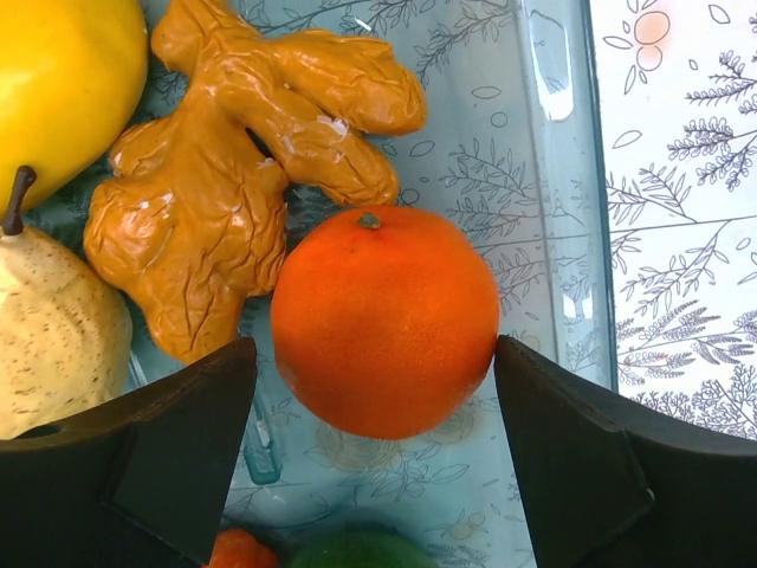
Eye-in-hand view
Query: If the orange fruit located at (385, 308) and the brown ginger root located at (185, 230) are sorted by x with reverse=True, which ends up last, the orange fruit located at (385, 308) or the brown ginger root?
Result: the brown ginger root
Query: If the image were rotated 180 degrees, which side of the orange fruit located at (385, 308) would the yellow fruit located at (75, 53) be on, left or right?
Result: right
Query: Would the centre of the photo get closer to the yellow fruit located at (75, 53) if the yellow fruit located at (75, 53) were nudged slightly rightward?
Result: yes
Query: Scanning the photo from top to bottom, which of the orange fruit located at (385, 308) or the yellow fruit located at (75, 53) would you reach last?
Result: the orange fruit
